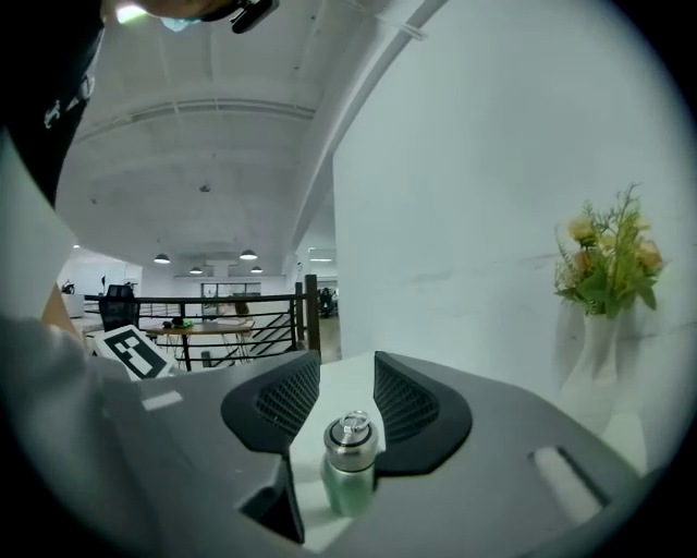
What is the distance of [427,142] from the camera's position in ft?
1.337

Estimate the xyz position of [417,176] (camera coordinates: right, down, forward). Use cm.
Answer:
(22.1, -31.6, 46.5)

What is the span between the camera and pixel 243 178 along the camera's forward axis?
2.780 metres

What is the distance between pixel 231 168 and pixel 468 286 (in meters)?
3.886

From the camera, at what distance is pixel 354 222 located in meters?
0.862

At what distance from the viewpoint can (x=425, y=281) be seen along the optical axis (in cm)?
46.8

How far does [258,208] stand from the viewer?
3985 mm

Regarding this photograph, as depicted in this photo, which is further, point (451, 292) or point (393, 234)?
point (393, 234)

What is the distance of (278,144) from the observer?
2.188 metres

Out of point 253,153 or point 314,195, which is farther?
point 253,153

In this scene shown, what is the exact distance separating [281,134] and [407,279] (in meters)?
2.927

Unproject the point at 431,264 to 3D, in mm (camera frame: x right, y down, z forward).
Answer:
(238, -27, 445)

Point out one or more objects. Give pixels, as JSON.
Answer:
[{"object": "lid", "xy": [350, 435]}]

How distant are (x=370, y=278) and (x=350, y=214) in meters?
0.407

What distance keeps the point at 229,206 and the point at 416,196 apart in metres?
4.834

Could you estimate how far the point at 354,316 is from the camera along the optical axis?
871 millimetres

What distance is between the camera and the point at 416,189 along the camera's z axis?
47.4 cm

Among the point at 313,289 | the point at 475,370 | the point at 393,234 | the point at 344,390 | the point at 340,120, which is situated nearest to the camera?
the point at 475,370
